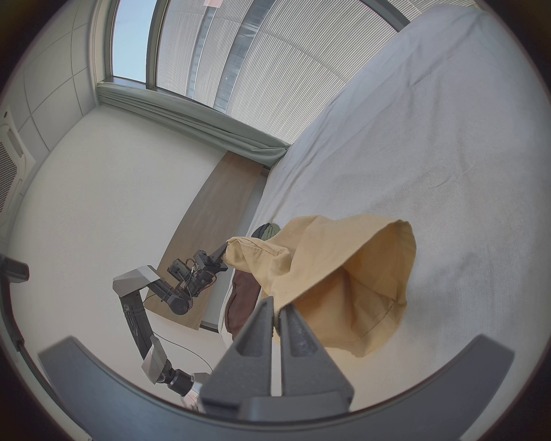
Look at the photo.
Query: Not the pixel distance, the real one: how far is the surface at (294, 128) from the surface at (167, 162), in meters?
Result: 1.15 meters
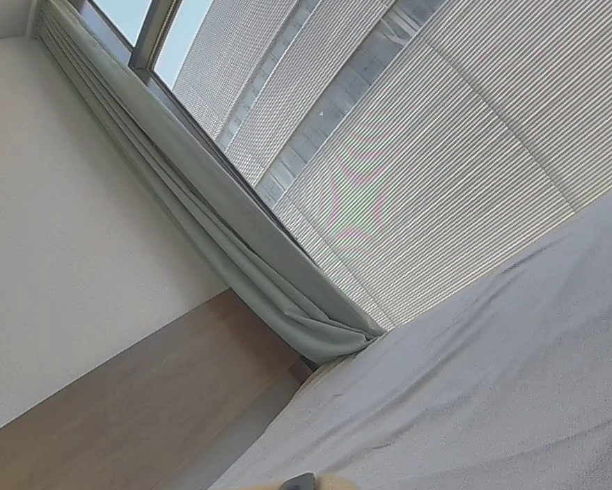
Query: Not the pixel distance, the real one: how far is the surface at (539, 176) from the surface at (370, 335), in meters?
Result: 0.72 meters
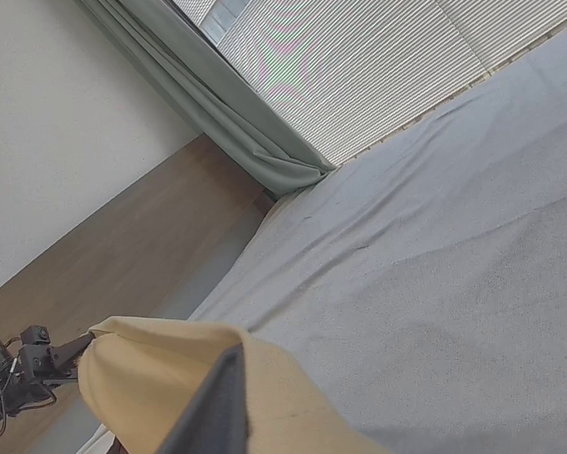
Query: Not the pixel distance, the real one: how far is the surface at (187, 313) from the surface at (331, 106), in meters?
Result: 0.96 meters
